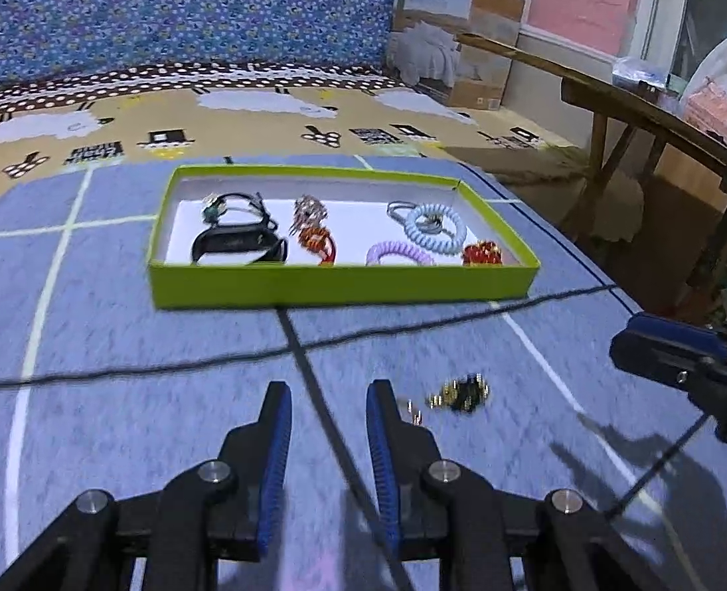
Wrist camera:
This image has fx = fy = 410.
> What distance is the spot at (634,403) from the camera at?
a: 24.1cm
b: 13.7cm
a
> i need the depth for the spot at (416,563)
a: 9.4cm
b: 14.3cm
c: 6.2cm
b
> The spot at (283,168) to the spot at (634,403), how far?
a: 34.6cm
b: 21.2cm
a
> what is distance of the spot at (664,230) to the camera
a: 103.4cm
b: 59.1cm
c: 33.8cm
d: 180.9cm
a
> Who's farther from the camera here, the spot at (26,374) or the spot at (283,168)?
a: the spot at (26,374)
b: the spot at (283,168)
b
